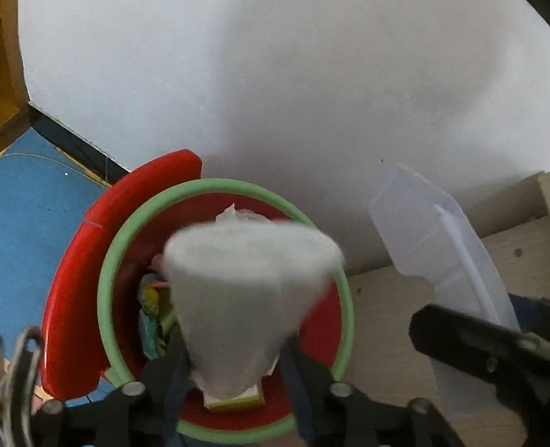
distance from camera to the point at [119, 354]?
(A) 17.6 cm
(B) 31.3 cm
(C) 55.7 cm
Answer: A
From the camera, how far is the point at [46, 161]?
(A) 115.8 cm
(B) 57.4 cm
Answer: B
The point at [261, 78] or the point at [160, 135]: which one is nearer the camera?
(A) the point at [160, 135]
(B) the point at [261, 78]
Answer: B
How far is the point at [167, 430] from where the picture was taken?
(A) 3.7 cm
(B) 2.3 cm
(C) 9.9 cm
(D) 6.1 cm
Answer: D
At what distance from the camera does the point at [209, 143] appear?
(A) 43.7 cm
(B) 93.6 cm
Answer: A
